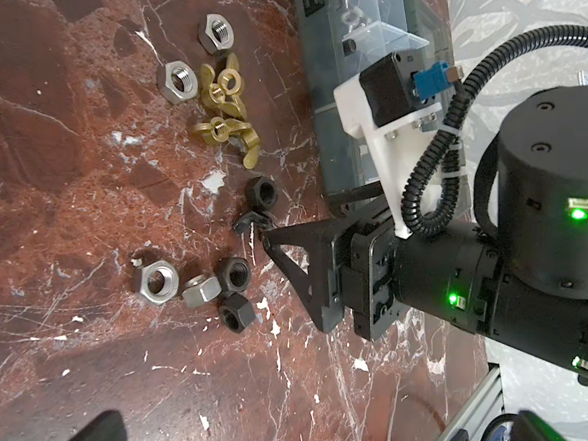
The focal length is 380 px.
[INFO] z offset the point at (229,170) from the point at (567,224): 17 cm
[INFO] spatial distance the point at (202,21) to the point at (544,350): 29 cm
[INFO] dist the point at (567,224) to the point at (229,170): 23 cm
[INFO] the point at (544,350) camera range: 17 cm
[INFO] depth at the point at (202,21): 29 cm
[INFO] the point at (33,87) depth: 21 cm
